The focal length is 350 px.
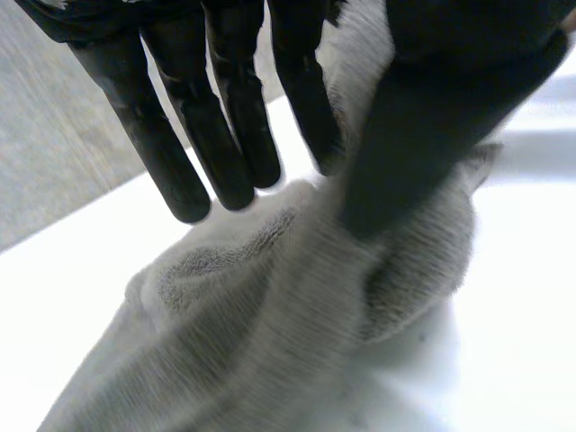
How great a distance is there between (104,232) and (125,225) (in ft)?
0.115

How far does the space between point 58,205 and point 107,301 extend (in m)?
0.400

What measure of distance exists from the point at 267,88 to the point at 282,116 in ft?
0.486

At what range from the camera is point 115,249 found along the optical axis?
0.462 meters

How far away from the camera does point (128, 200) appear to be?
0.620m

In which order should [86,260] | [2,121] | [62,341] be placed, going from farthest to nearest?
[2,121] → [86,260] → [62,341]

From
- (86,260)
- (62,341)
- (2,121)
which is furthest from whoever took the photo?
(2,121)

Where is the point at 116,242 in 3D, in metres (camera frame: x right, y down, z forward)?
(-0.235, 0.032, 0.481)

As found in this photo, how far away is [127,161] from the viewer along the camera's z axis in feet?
2.334

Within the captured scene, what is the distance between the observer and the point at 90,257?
18.42 inches

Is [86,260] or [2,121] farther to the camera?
[2,121]

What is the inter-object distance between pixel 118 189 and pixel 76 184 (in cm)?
7.3

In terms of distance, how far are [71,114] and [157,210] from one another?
0.939 ft

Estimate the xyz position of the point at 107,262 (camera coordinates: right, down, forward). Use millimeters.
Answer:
(-226, 54, 439)

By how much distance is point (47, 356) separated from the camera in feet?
1.030

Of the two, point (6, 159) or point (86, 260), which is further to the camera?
point (6, 159)

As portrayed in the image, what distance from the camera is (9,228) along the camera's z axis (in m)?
0.614

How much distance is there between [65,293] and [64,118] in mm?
381

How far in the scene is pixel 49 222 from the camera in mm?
649

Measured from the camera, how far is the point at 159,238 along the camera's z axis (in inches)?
17.50

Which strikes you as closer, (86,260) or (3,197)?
(86,260)

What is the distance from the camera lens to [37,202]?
0.632 metres

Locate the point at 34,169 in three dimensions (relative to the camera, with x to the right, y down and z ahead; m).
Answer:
(-0.451, -0.088, 0.621)
